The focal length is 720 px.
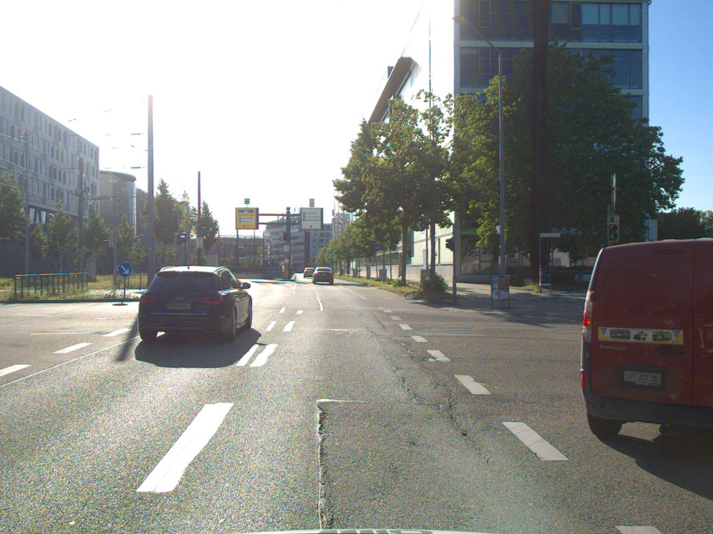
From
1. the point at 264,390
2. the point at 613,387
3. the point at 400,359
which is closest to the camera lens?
the point at 613,387

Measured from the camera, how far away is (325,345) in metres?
13.7

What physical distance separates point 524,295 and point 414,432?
99.3 feet

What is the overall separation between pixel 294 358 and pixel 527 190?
37.1 meters

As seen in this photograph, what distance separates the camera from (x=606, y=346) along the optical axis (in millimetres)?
6104

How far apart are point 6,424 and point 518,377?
656 cm

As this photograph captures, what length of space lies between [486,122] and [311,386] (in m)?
44.5

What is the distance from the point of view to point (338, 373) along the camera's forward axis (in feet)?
33.6

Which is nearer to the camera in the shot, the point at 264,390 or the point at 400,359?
the point at 264,390

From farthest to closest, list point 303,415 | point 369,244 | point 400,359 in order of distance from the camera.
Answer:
point 369,244, point 400,359, point 303,415

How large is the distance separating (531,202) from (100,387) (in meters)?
39.1

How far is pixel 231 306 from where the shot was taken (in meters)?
14.0

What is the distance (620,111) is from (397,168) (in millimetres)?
17796

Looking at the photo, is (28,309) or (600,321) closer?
(600,321)

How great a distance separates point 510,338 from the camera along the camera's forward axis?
15531mm

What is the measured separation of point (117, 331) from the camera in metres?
16.1

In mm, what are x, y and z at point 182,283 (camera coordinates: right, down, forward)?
(-3153, 279, 12946)

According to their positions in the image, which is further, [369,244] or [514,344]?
[369,244]

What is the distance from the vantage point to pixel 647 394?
18.3ft

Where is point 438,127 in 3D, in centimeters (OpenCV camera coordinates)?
(425, -687, 3721)

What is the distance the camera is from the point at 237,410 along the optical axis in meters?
7.59

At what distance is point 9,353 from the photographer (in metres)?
12.0

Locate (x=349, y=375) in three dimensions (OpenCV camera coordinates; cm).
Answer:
(-11, 145, 1007)
